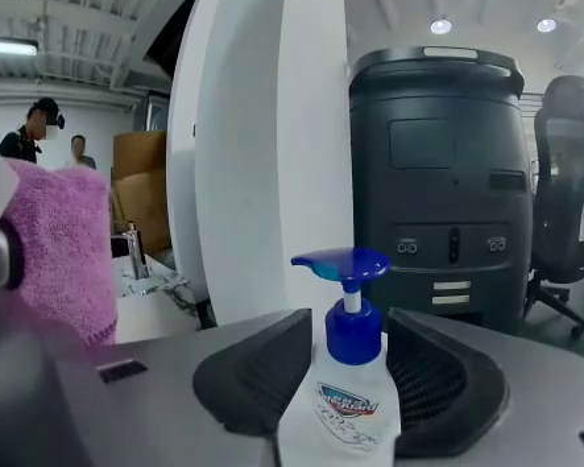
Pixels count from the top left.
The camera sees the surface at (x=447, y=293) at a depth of 393 millimeters.
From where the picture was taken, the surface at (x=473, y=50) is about 210 millimeters away.
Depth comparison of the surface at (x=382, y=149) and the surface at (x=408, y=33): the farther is the surface at (x=408, y=33).
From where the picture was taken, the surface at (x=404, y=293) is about 444 millimeters away.
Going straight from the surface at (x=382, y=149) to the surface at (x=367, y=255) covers 409 millimeters.
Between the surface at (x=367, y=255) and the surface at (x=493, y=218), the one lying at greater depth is the surface at (x=493, y=218).
